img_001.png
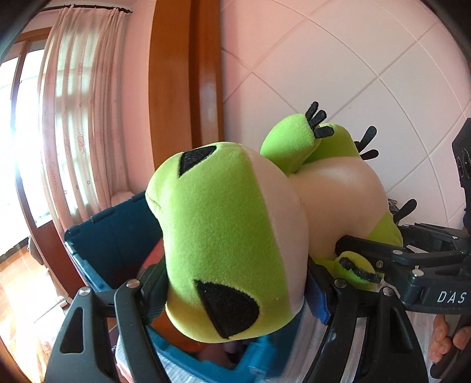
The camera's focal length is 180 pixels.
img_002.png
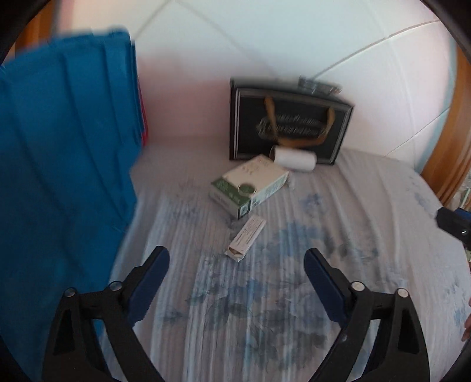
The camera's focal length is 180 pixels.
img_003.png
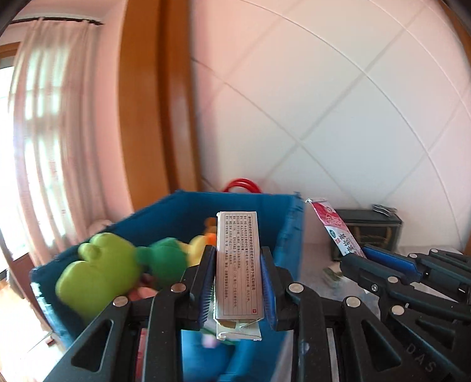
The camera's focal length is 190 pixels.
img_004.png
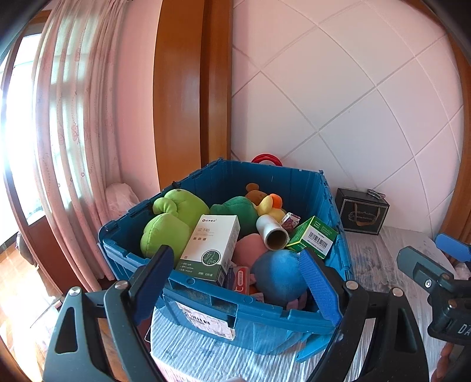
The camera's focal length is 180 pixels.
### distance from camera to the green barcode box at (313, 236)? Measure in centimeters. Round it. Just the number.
25

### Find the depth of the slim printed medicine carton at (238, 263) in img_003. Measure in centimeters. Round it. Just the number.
11

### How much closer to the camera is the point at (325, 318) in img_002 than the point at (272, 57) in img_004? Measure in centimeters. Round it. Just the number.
46

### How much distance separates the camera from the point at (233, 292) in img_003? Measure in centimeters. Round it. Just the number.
10

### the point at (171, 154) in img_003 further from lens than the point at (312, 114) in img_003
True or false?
true

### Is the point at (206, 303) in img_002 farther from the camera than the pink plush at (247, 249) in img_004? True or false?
false

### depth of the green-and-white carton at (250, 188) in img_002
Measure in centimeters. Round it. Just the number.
30

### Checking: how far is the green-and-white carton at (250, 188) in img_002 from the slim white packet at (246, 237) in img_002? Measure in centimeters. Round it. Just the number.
8

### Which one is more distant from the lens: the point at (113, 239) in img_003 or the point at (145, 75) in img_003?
point at (145, 75) in img_003

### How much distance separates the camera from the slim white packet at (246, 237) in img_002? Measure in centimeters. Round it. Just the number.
25

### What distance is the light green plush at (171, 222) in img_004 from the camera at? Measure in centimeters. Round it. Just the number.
29

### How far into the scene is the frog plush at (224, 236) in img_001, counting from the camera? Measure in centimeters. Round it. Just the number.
7

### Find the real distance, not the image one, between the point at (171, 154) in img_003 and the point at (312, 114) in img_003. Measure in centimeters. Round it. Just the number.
58

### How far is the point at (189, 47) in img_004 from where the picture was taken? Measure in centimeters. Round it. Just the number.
59

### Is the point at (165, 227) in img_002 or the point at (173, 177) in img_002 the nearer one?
point at (165, 227) in img_002

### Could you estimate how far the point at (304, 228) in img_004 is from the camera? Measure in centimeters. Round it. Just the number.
26

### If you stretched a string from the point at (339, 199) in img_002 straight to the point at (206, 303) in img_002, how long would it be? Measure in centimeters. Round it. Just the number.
31

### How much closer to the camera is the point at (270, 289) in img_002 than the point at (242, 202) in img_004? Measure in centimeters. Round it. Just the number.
18

